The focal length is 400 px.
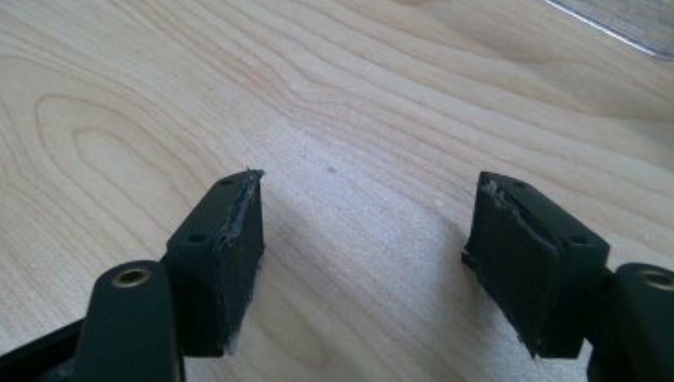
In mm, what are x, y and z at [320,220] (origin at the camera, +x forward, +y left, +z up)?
(111, 5, -8)

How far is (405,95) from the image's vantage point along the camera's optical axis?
0.133 m

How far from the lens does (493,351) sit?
0.311 feet

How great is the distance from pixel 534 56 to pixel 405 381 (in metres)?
0.119

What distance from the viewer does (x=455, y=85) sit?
0.136 meters

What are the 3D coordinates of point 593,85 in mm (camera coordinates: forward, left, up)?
(136, -88, 36)

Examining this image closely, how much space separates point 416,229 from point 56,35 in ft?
0.484

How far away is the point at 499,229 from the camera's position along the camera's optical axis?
8.1 centimetres

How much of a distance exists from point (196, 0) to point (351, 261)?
0.400ft

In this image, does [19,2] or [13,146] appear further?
[19,2]

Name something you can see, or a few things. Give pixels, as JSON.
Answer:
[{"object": "clear box", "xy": [619, 2]}]

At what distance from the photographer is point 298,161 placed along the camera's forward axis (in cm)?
12.0

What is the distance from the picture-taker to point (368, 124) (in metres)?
0.127

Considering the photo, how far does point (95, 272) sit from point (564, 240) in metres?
0.107

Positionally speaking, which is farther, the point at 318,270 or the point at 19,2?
the point at 19,2

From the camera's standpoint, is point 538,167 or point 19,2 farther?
point 19,2

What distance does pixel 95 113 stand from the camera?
129 mm

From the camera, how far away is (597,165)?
0.121 meters
